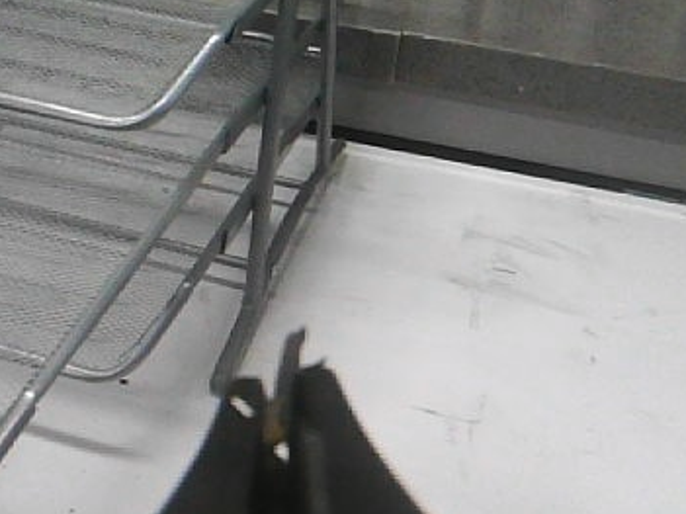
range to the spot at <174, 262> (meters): 0.572
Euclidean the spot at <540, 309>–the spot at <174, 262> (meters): 0.219
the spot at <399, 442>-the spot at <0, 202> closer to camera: spot at <399, 442>
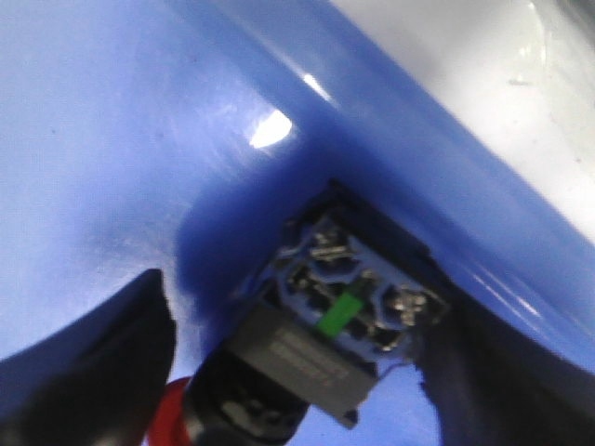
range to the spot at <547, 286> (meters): 0.115
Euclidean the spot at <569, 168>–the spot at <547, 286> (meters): 0.030
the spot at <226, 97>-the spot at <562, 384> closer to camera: spot at <562, 384>
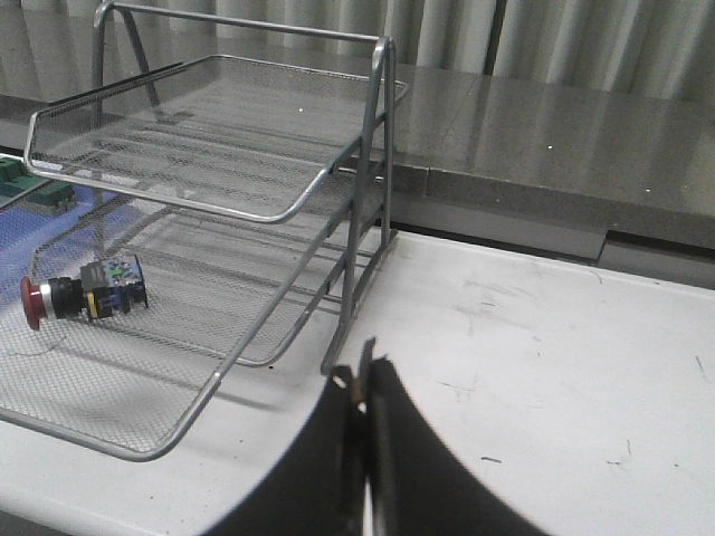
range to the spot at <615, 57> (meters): 1.162
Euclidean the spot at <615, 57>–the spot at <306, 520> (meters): 1.307
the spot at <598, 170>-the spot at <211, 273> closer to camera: spot at <211, 273>
